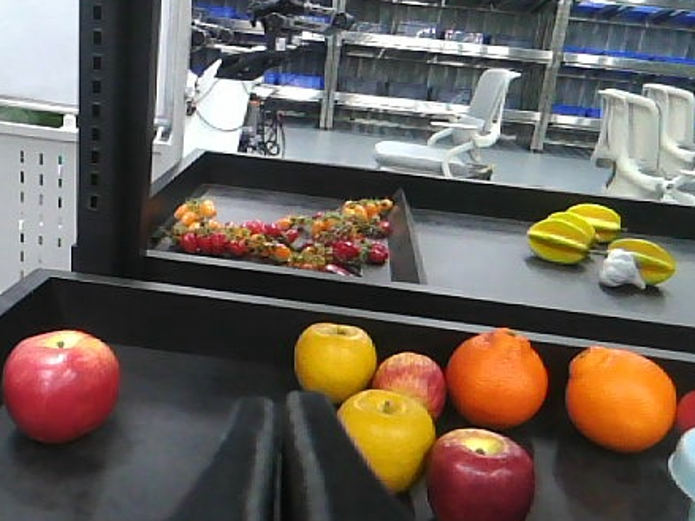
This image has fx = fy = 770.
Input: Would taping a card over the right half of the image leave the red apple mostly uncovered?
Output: yes
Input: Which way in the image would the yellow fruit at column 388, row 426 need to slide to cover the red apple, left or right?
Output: left
